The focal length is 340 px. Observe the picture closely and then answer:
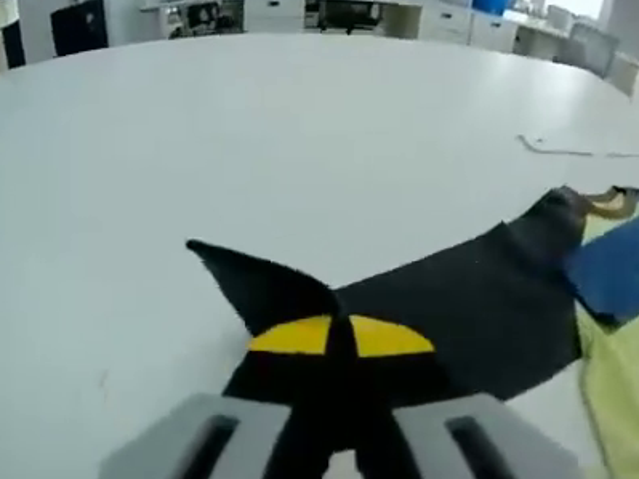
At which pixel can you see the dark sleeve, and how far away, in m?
(418,305), 0.232 m

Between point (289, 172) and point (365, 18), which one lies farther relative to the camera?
point (365, 18)

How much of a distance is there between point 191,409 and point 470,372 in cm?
18.6

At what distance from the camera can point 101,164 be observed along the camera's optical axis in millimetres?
343

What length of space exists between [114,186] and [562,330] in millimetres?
438

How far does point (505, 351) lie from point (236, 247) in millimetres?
218

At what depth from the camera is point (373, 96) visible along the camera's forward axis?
49.0 cm

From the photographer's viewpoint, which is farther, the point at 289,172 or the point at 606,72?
the point at 606,72

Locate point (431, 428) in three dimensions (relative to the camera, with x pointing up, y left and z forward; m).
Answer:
(-0.040, -0.022, 0.060)

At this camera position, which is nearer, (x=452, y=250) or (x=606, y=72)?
(x=452, y=250)

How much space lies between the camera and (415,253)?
0.269m

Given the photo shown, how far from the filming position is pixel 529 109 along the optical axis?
1.650ft

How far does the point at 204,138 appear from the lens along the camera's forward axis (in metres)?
0.385

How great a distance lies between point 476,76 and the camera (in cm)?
61.4

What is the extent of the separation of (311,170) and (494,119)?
32.7 centimetres

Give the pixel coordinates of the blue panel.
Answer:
(634, 261)

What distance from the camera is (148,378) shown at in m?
0.186

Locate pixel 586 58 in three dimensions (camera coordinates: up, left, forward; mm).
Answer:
(1308, -2120, 1739)

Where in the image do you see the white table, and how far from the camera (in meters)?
(290, 136), 0.392 meters

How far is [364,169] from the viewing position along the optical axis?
1.149 ft
